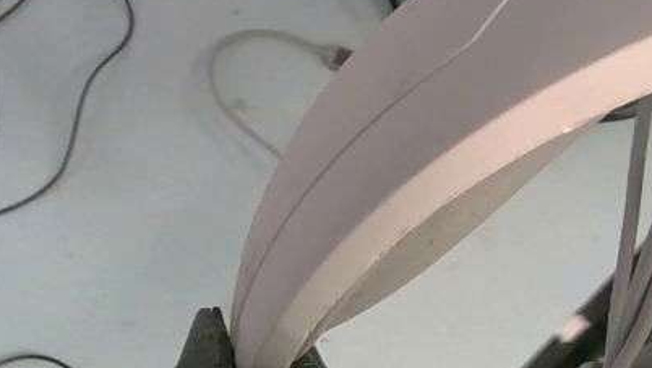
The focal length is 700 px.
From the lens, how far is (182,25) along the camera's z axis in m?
0.507

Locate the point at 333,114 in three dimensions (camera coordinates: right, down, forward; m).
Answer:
(0.001, -0.010, 0.108)

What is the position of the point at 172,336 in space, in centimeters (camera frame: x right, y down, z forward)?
(-10.3, 10.2, 45.3)

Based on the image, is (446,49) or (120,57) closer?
(446,49)

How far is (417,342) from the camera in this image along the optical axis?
18.59 inches

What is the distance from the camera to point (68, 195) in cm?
46.7

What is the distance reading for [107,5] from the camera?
504mm

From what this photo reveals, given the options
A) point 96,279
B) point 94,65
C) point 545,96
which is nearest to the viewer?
point 545,96

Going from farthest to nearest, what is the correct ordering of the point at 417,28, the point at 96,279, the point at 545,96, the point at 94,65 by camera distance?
the point at 94,65
the point at 96,279
the point at 417,28
the point at 545,96

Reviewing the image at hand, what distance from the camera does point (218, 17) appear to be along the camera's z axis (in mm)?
512

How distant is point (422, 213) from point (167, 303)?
0.396 m

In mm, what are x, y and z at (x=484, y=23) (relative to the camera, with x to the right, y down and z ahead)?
(21, -21, 96)

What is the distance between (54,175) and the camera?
46.9cm

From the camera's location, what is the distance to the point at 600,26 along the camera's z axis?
0.084m

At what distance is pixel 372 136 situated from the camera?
96 millimetres

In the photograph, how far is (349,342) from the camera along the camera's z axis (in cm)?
46.6

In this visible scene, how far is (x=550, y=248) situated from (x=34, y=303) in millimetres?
356

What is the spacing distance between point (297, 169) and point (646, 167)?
47.5 cm

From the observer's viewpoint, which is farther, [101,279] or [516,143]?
[101,279]

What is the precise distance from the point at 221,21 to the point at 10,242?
215 millimetres

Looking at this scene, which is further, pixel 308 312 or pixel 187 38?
pixel 187 38

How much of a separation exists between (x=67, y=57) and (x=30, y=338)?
0.651 ft

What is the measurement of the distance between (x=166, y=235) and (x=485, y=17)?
15.70 inches
